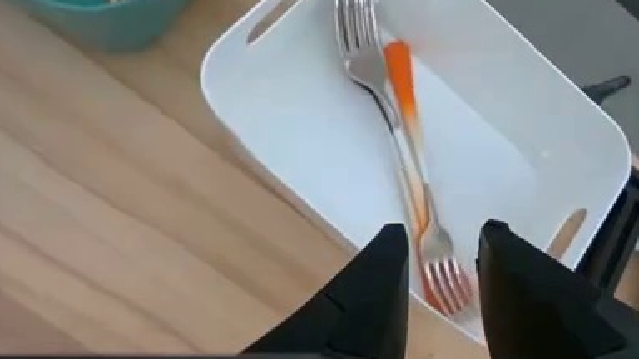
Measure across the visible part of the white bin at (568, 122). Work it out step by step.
Physical span ≈ 14.7 cm
Opposite edges: (329, 223), (513, 26)
Span in the image = √((513 − 329)² + (223 − 26)²) = 270 px
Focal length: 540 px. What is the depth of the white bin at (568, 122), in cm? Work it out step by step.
Distance = focal length × physical span / span in the image = 540 × 14.7 / 270 = 29.4 cm
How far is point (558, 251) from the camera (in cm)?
28.1
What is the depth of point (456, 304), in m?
0.30
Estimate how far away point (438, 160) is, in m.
0.33
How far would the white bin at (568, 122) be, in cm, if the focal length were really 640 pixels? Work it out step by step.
Distance = focal length × physical span / span in the image = 640 × 14.7 / 270 = 34.8 cm
